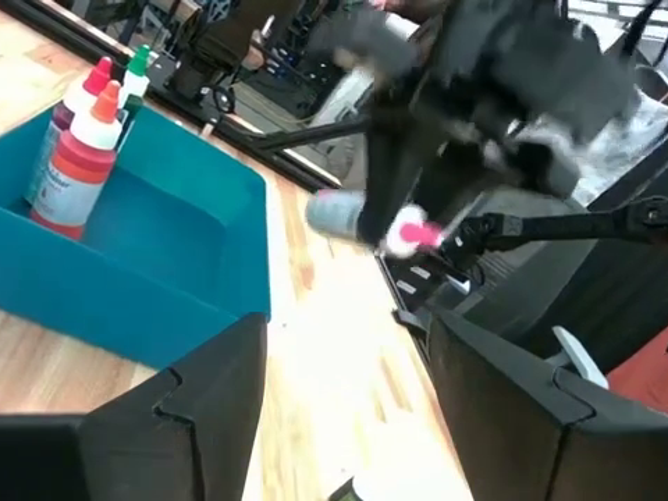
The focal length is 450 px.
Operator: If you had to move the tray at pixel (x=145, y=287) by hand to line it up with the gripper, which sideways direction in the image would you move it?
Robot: right
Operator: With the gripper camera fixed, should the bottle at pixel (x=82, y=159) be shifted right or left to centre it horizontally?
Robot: right
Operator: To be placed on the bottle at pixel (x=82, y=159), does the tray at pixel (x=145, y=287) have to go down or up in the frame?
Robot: up
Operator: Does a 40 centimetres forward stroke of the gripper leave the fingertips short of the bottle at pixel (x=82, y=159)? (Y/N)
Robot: N
